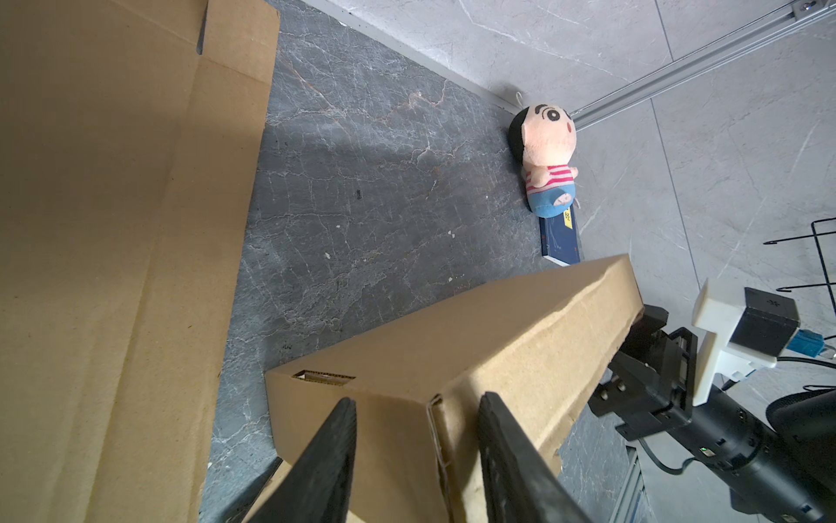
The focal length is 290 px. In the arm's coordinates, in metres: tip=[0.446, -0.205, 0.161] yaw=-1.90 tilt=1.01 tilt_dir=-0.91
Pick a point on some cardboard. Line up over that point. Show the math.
Cardboard: pixel (524, 338)
Spot straight below the gripper: (414, 417)
Error right in the picture ≈ 0.050 m
Error up in the picture ≈ 0.023 m
Picture right, in the arm's axes = (cos(yaw), sin(yaw)) = (cos(-1.90), sin(-1.90)) = (-0.323, -0.946)
Picture up, in the arm's axes = (-sin(yaw), cos(yaw)) = (0.946, -0.323)
Move = error right × picture right + error up × picture up = 0.050 × (-0.323, -0.946) + 0.023 × (0.946, -0.323) = (0.006, -0.055) m
New position = tip + move = (0.446, -0.205) + (0.006, -0.055) = (0.452, -0.260) m
Length of the move = √(0.006² + (-0.055)²) = 0.055 m
Lined up to begin with (within 0.02 m)? 0.055 ≥ 0.02, so no
